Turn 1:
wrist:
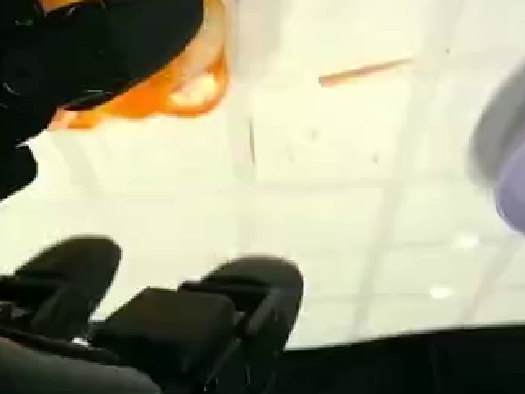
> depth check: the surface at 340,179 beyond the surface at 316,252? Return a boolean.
false
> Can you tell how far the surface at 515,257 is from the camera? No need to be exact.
19 inches
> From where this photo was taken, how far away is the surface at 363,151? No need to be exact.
14 inches
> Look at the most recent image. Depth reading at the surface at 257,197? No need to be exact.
15 inches
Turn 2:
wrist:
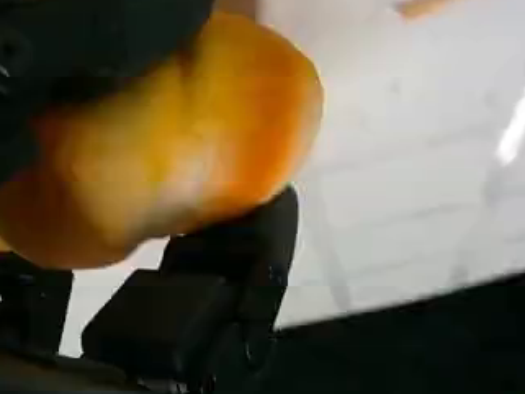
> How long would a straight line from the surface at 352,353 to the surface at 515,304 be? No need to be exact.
7 inches
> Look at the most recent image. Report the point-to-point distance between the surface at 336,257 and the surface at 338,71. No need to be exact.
8 inches
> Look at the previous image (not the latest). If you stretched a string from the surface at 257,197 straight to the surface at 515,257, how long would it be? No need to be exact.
8 inches
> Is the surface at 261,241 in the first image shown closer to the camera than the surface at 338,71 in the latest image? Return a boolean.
false
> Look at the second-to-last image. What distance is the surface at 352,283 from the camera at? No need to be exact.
20 inches
